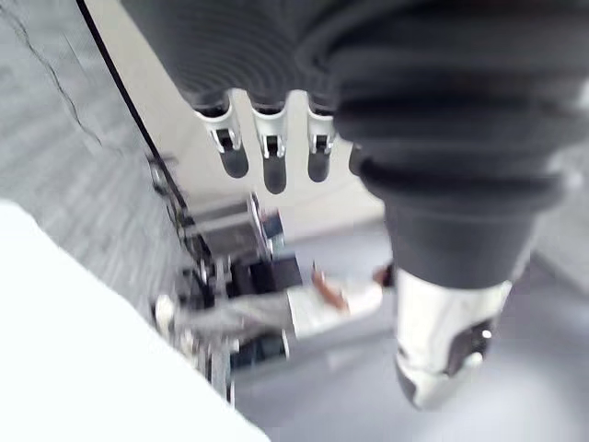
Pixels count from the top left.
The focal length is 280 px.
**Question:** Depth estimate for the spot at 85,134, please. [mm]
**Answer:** 1151 mm.

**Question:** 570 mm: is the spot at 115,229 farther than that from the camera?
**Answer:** Yes.

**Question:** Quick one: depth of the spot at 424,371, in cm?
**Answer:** 8.6 cm.

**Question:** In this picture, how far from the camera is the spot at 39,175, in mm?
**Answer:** 881 mm.

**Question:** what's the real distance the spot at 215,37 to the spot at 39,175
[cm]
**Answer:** 116.5 cm.

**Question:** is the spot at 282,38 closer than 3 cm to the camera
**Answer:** No.

